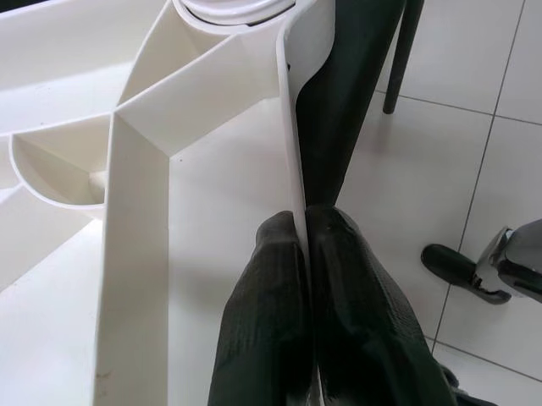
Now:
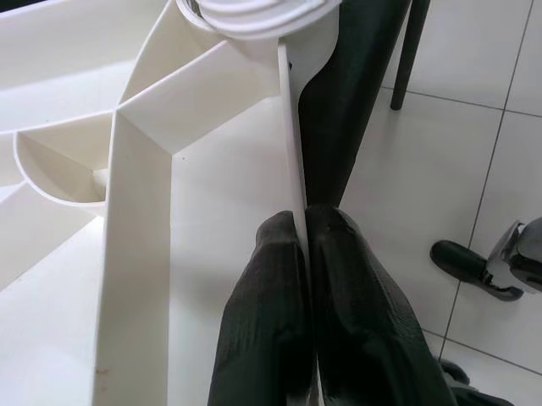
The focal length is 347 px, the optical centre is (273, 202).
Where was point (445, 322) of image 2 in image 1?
[435, 325]
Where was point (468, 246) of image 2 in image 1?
[458, 250]
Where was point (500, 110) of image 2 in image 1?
[490, 115]
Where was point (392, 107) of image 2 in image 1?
[385, 111]
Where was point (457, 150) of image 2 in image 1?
[448, 154]
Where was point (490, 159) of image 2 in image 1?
[480, 164]
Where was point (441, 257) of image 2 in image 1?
[432, 261]
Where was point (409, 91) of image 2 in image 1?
[401, 96]
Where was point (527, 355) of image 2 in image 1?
[514, 357]
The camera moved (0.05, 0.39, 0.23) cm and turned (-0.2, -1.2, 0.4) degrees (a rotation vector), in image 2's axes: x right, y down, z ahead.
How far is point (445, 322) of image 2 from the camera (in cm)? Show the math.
Match in image 1: (435, 325)
Lens distortion: small
With the camera's turn undone = (435, 325) rotated by (0.2, 1.2, -0.4) degrees = (445, 324)
Shift in y = 324 - 322 = 2 px, too small to triangulate
Estimated depth ≈ 70.0 cm
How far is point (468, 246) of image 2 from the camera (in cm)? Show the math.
Match in image 1: (458, 250)
Lens distortion: small
With the camera's turn undone = (458, 250) rotated by (0.2, 1.2, -0.4) degrees = (468, 248)
Shift in y = 248 - 246 = 2 px, too small to triangulate
Estimated depth ≈ 73.9 cm
